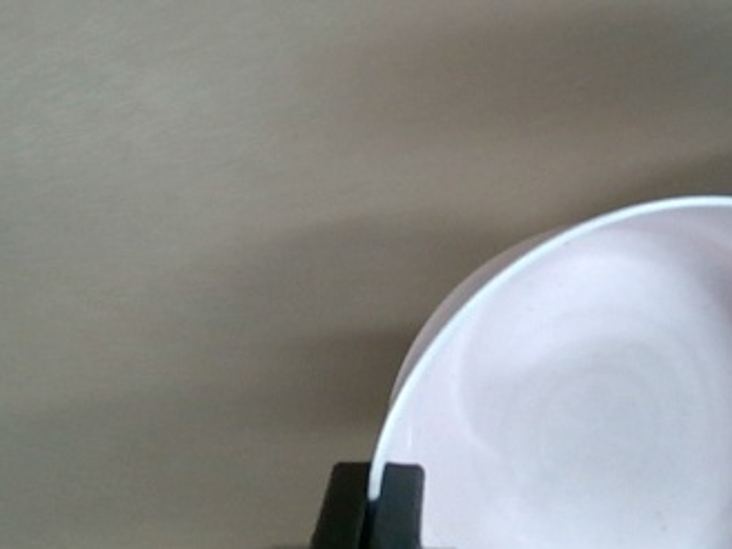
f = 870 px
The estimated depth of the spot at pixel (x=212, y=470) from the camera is 250 mm.
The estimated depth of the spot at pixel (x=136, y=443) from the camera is 250 mm.
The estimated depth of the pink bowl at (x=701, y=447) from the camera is 213 mm.
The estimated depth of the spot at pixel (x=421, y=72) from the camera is 223 mm.
